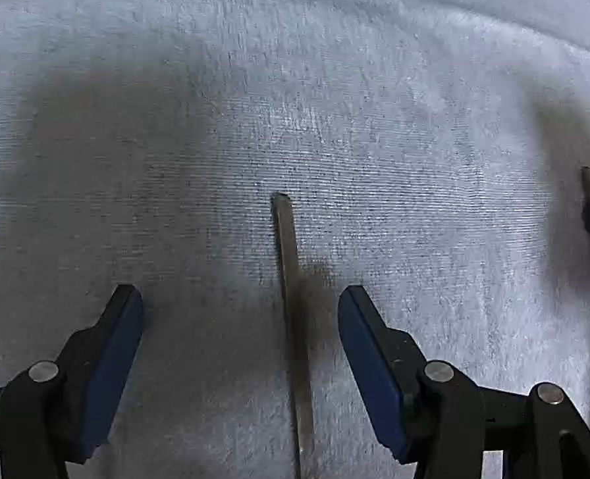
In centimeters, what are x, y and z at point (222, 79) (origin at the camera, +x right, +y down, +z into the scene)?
(-2.7, -6.2, 14.6)

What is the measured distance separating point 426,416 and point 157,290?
9.0 cm

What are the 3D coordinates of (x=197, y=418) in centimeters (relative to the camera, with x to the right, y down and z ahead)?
(-3.0, 6.0, 12.2)

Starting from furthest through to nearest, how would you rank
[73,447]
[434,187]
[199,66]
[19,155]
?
1. [434,187]
2. [199,66]
3. [19,155]
4. [73,447]

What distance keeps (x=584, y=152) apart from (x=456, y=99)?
0.381ft

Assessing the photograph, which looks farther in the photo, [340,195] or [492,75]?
[492,75]

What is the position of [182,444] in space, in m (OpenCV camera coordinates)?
(-0.034, 0.069, 0.119)

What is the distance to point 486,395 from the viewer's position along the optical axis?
0.260 feet

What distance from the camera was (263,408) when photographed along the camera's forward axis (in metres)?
0.129

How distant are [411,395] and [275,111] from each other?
0.114 m

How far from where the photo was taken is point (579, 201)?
0.199 metres

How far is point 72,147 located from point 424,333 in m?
0.149

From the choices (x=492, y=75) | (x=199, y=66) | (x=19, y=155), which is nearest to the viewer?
(x=19, y=155)

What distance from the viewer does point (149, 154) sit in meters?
0.133

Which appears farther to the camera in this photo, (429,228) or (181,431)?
(429,228)

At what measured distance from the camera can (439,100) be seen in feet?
0.579

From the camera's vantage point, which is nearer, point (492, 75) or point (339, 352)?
point (339, 352)

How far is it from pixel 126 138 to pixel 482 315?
6.34 inches

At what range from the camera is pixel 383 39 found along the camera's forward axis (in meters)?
0.174

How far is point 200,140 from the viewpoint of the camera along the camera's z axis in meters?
0.139

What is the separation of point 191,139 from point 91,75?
0.048m

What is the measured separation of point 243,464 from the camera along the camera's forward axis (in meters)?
0.123

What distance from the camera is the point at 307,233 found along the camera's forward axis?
5.69 inches
